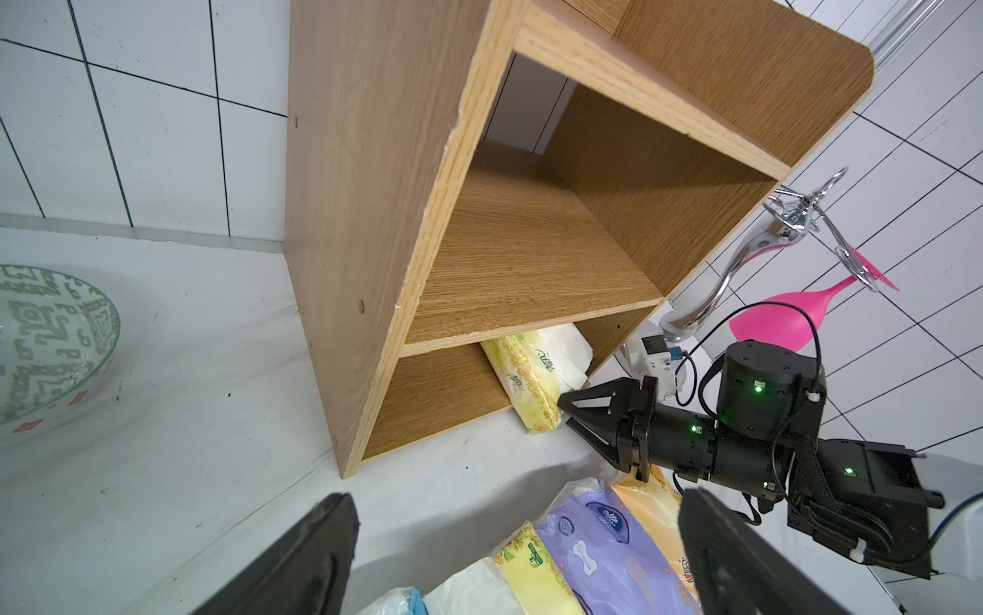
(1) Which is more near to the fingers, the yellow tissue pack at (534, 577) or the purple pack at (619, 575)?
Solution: the yellow tissue pack
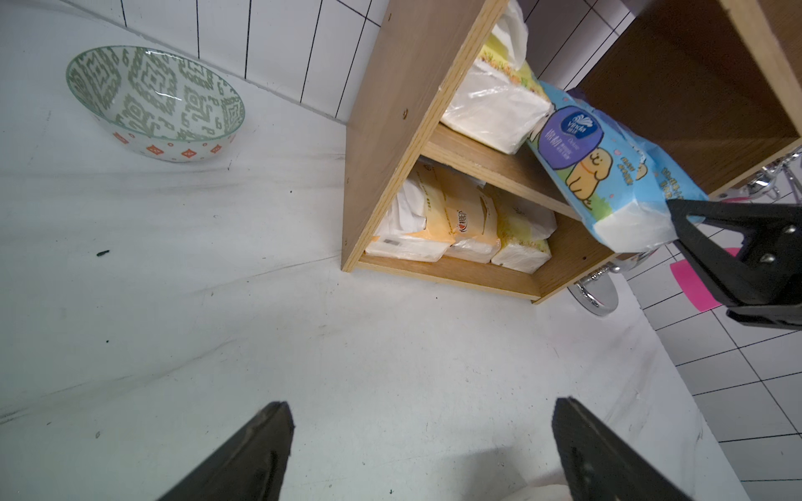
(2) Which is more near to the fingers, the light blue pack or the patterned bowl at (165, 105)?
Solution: the light blue pack
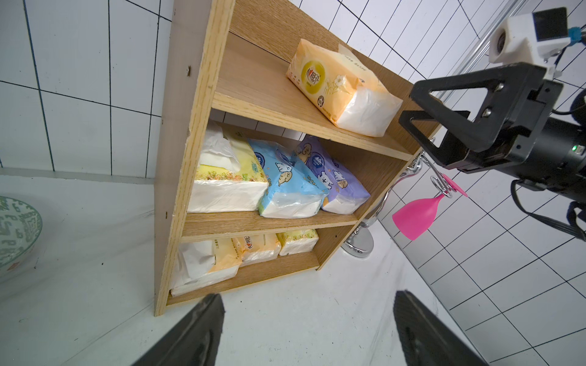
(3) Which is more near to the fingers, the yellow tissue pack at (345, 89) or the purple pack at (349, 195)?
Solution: the yellow tissue pack
